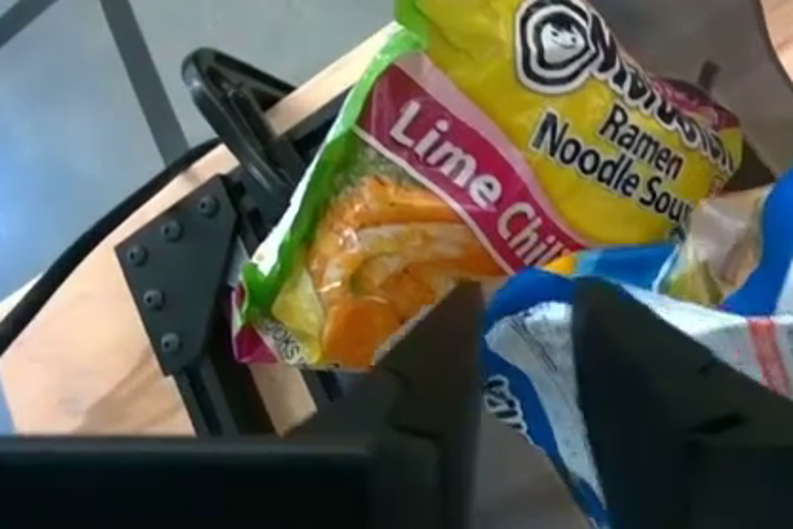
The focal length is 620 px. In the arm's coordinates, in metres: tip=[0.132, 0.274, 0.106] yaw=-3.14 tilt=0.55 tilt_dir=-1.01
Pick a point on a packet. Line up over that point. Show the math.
Packet: at (514, 153)
Spot straight below the gripper: (535, 301)
Gap right in the picture ≈ -0.007 m
Gap up in the picture ≈ 0.030 m
Picture right, in the arm's axes = (cos(yaw), sin(yaw)) = (cos(-3.14), sin(-3.14)) = (-1.000, -0.002)
Picture up, in the arm's axes = (-sin(yaw), cos(yaw)) = (0.002, -1.000)
Move = gap right × picture right + gap up × picture up = -0.007 × (-1.000, -0.002) + 0.030 × (0.002, -1.000) = (0.007, -0.030) m
New position = tip + move = (0.132, 0.274) + (0.007, -0.030) = (0.139, 0.244) m
Distance to move = √(0.007² + (-0.030)²) = 0.031 m
Lined up to begin with (within 0.02 m)? 0.031 ≥ 0.02, so no
